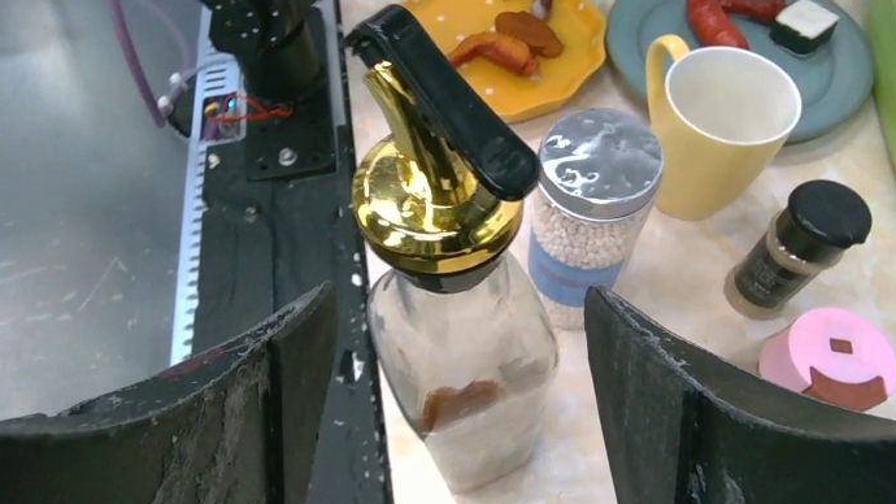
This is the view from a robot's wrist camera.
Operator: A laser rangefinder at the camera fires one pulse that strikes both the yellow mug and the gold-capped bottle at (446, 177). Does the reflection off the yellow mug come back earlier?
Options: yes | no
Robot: no
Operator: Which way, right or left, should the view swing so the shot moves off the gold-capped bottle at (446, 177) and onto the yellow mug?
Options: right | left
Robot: right
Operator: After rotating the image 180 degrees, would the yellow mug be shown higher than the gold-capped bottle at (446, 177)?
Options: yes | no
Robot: no
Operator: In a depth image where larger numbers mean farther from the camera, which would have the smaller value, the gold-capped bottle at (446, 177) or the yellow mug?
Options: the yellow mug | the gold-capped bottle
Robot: the gold-capped bottle
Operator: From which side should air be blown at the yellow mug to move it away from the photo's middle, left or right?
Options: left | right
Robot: left
